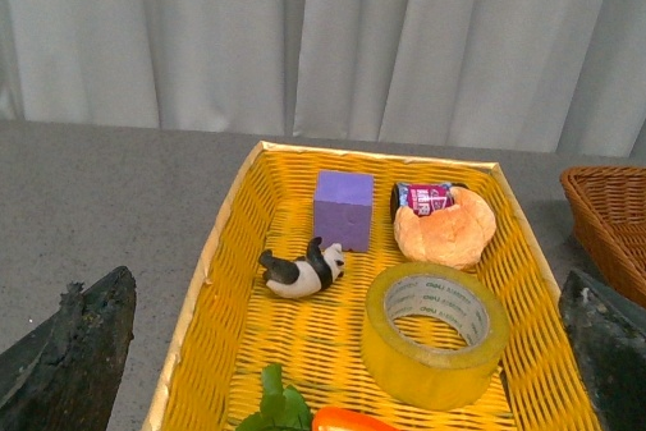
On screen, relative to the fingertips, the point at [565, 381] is lower.
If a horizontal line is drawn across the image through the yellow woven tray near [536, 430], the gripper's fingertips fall above it.
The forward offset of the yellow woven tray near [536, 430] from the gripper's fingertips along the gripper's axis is 0.143 m.
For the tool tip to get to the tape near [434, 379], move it 0.086 m right, 0.223 m down and 0.162 m forward.
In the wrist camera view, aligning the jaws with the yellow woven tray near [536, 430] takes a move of 0.157 m right and 0.253 m down.
